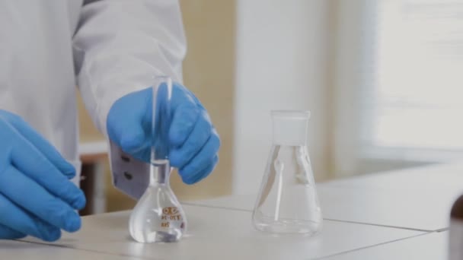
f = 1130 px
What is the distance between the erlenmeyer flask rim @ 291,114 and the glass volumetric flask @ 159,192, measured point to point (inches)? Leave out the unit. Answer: 5.4
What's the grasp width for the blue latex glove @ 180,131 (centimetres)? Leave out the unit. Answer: 10.8
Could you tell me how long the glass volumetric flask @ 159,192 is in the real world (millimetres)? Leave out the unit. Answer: 144
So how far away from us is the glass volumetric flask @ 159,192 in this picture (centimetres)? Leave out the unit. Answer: 99.0
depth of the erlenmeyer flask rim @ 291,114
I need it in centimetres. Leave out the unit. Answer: 100.6
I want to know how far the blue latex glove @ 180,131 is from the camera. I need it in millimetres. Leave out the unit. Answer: 1023
